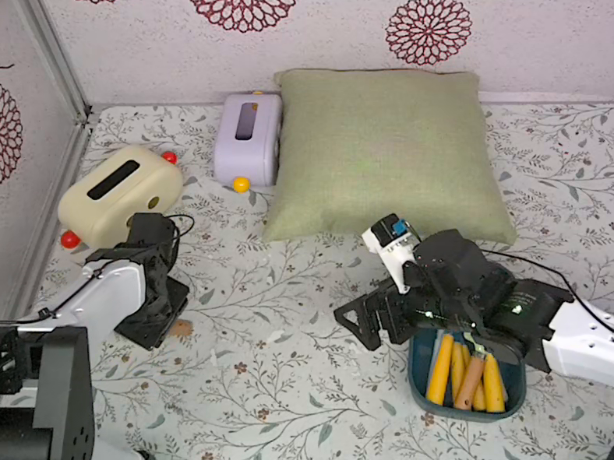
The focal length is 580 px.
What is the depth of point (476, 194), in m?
0.97
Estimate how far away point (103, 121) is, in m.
1.22
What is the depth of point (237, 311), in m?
0.95
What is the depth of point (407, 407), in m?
0.85
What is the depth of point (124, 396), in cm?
86.0
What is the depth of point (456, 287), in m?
0.62
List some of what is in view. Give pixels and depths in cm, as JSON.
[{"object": "purple toy toaster box", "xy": [250, 130], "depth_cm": 106.1}]
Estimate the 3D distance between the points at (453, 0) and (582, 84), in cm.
37.0
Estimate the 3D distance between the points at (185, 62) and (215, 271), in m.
0.45
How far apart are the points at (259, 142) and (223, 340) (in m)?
0.35
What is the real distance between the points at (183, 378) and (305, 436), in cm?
20.3
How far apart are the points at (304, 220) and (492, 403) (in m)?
0.39
